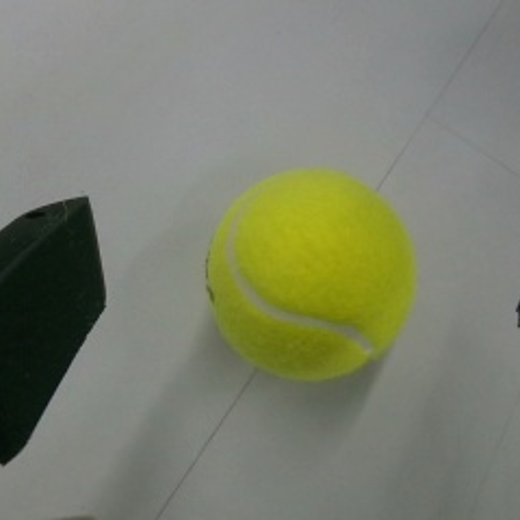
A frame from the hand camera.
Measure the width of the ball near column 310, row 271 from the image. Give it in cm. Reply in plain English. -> The width across the ball near column 310, row 271 works out to 6.0 centimeters.
